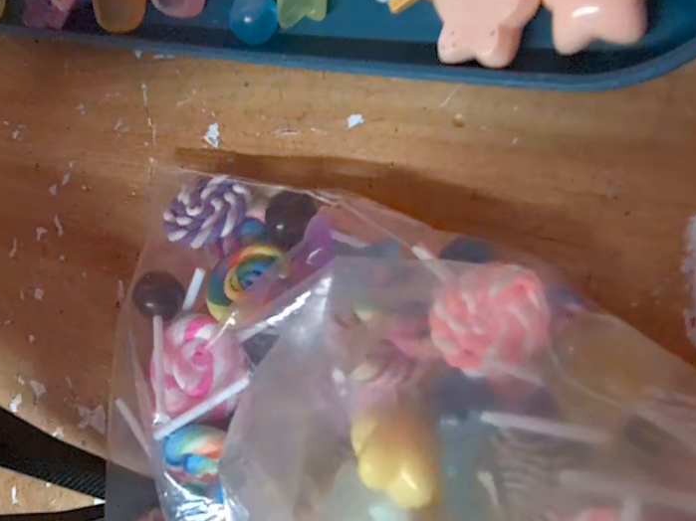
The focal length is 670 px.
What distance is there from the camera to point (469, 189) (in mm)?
177

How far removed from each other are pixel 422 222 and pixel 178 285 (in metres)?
0.067

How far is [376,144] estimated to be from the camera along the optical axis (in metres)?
0.189

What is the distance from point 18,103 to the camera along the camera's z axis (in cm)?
26.1

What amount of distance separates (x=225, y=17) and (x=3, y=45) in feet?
0.408

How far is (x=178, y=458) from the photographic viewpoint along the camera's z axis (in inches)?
6.67

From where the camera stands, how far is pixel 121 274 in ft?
0.757

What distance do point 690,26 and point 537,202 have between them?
0.044m

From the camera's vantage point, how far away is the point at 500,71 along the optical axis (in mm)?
161

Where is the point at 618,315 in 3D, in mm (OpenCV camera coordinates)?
(59, 12, 160)

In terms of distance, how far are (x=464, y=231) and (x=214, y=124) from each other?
0.089 m

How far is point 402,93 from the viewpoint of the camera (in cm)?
18.7

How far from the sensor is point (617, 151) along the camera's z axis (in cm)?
16.3

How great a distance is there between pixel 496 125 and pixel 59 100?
0.554 feet

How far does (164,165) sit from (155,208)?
1.4cm

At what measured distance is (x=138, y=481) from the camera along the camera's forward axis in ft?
0.568

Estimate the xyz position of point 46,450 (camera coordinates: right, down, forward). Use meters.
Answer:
(-0.082, 0.048, 0.168)

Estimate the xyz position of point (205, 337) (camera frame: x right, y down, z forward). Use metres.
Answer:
(-0.038, 0.019, 0.168)
